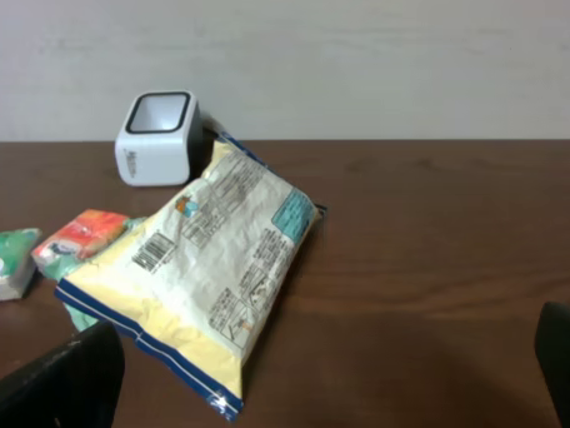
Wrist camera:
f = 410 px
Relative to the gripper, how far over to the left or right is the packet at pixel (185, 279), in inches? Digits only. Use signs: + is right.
-3.4
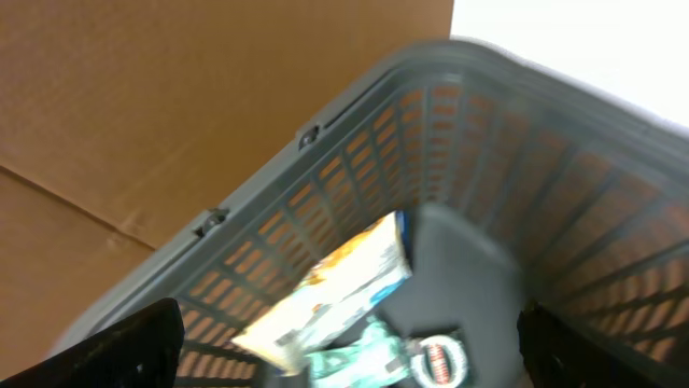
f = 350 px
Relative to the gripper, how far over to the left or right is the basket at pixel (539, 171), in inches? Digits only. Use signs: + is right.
7.3
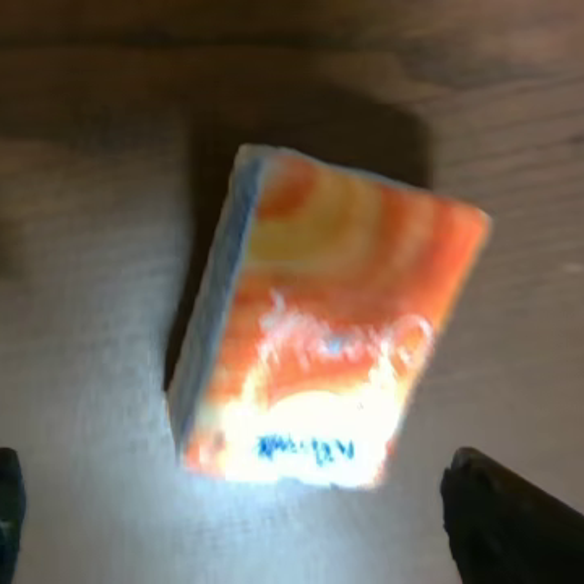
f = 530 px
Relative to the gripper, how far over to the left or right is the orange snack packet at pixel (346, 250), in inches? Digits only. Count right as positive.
0.9
